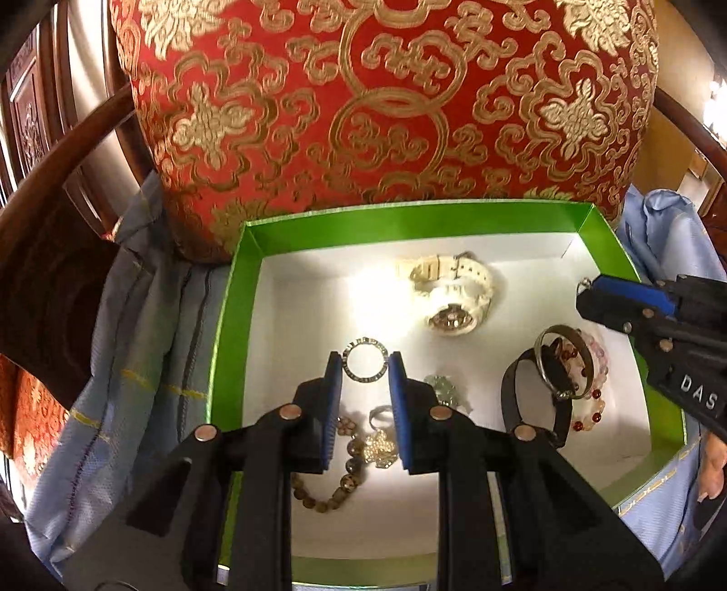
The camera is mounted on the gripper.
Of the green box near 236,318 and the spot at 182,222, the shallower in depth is the green box near 236,318.
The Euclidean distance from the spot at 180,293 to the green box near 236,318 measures 128 mm.
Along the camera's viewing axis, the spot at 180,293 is 225 mm out.
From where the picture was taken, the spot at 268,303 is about 199 mm away.
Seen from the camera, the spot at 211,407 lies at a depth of 108 mm.
